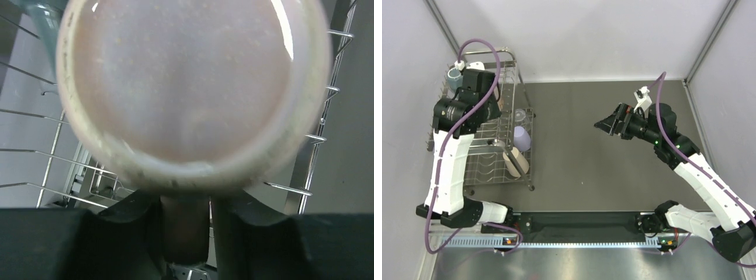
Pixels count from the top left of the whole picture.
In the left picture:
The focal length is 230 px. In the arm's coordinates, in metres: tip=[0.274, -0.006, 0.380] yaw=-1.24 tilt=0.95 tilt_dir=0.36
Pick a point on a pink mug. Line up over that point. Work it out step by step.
Pink mug: pixel (187, 88)
Where the gripper would land: (191, 169)
Error right in the image ~ 0.002 m
Error up in the image ~ 0.034 m
Image right, in the arm's axes = (cos(yaw), sin(yaw)) = (cos(-1.24), sin(-1.24)) = (0.325, -0.946)
Image up, in the arm's axes = (-sin(yaw), cos(yaw)) = (0.946, 0.325)
Move = error right * image right + error up * image up = 0.002 * (0.325, -0.946) + 0.034 * (0.946, 0.325) = (0.033, 0.009) m
New position = tip + move = (0.274, -0.006) + (0.033, 0.009) = (0.307, 0.003) m
Distance to move = sqrt(0.033**2 + 0.009**2) = 0.034 m
Lined up already (within 0.02 m)? 0.034 >= 0.02, so no
